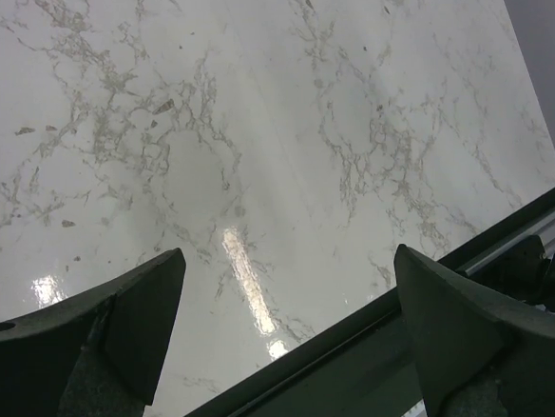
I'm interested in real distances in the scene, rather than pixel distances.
The vector from point (339, 278) to point (141, 226) has a length of 236 mm.
Along the optical axis, point (544, 224) is offset behind point (29, 168) by 270 mm.
Point (148, 70) is at a depth of 392 mm.
The estimated distance from point (544, 224) to point (369, 379) is 421 mm.
Of point (141, 226) and point (376, 40), the camera is farther from point (376, 40).
By my estimate, point (369, 379) is 451 mm from the camera.
The distance from the camera to point (339, 278) is 453 mm.
The estimated distance from point (29, 168) to point (148, 70) is 149 mm.
